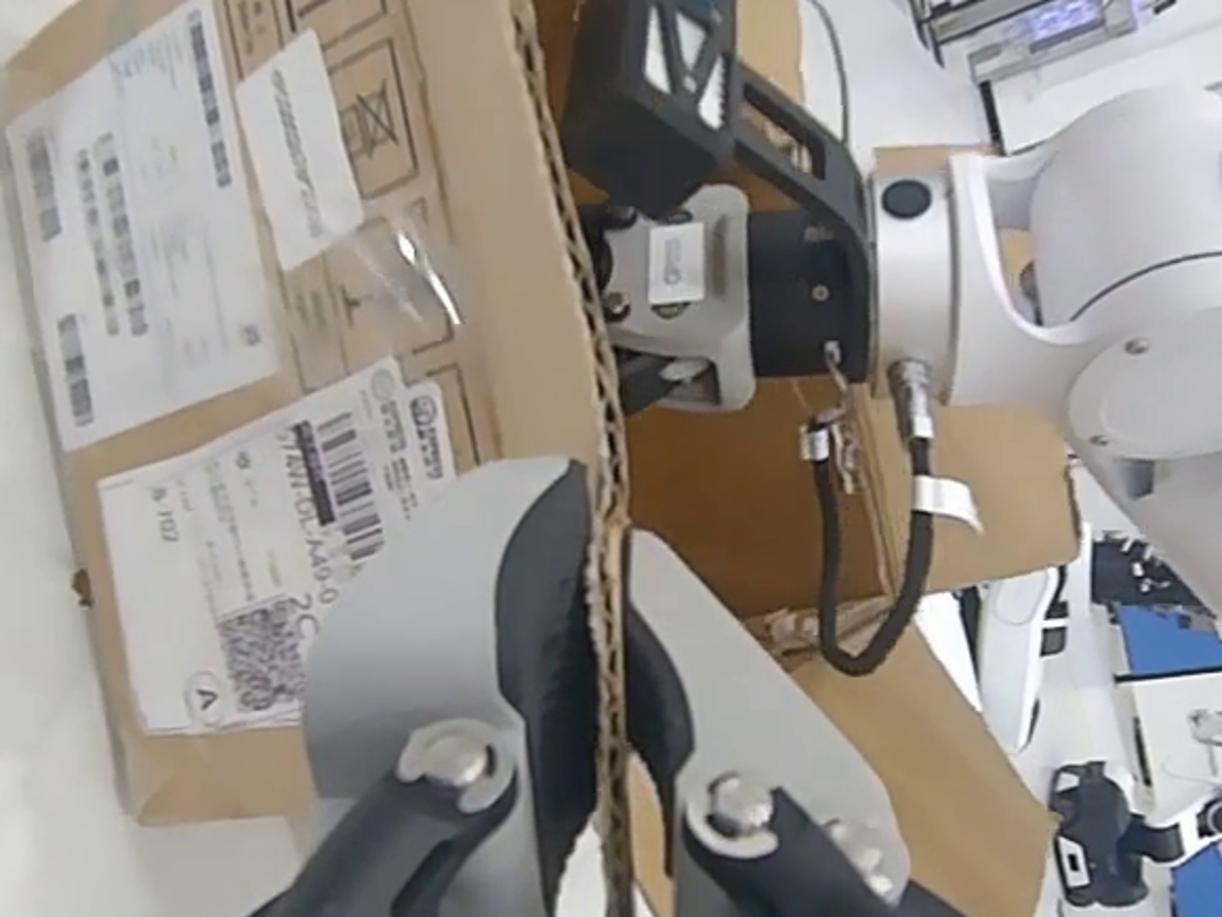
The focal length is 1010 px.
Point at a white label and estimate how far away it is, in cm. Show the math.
Location: (141, 230)
Endpoints: (108, 57), (172, 409)
Size in pixels = √((172 − 108)² + (409 − 57)²) = 358 px
Real size ≈ 9.5 cm
Distance = focal length × real size / size in pixels = 1010 × 9.5 / 358 = 26.8 cm
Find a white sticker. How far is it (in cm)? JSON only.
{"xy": [291, 123], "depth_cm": 22.4}
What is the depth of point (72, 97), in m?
0.270
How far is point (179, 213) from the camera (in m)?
0.248
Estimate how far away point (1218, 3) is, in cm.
600.9
